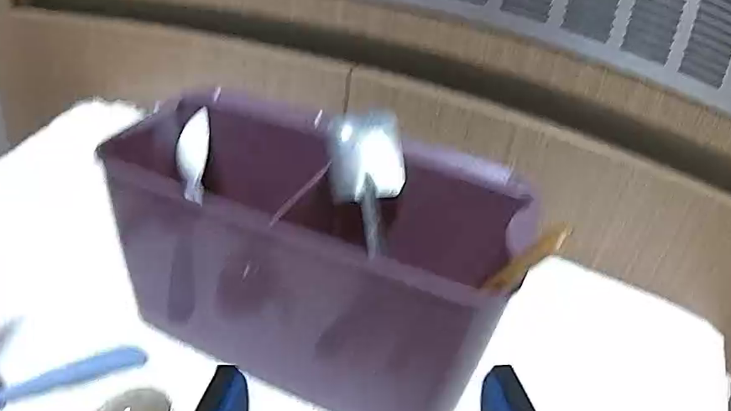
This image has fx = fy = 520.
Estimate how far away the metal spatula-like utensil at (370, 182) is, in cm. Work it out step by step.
True size ≈ 3.3 cm
Endpoints: (331, 187), (405, 179)
Apparent size = sqrt((405 - 331)^2 + (187 - 179)^2) = 74 px
Distance from the camera = focal length * true size / apparent size = 520 * 3.3 / 74 = 23.2 cm
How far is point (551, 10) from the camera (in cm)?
26.5
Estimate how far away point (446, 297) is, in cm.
16.7
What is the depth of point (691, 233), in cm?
29.7
